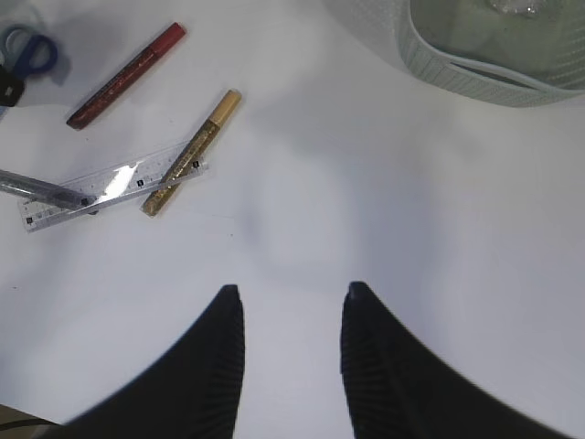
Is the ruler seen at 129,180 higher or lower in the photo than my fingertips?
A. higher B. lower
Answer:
A. higher
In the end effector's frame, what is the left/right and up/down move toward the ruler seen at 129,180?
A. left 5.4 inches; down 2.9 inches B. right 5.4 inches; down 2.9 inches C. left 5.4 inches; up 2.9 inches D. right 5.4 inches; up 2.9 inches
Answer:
A. left 5.4 inches; down 2.9 inches
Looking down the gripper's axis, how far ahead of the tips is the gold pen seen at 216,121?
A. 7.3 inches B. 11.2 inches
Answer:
B. 11.2 inches
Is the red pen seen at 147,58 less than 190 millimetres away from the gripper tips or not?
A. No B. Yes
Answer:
A. No
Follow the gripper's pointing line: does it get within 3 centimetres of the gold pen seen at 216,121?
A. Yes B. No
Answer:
B. No
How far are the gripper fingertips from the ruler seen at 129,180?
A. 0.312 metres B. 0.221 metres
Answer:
A. 0.312 metres
